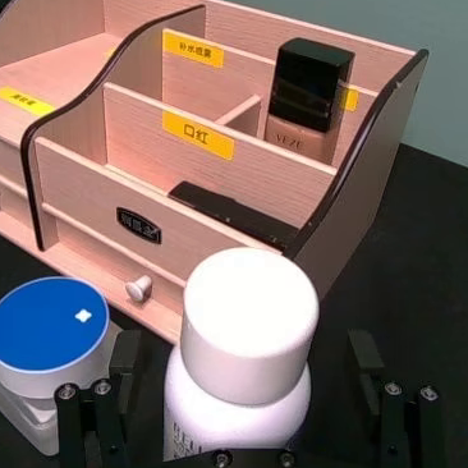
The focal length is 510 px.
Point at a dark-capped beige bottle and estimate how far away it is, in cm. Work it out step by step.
Pixel: (313, 69)
Opposite edges: (271, 91), (337, 105)
Apparent size = √((337 − 271)² + (105 − 91)²) = 67 px
Physical size ≈ 3.8 cm
Depth = focal length × physical size / apparent size = 510 × 3.8 / 67 = 28.9 cm
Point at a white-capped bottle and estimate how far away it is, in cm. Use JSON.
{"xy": [237, 384], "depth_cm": 12.4}
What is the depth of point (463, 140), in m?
0.479
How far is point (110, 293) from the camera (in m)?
0.306
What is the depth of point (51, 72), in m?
0.374
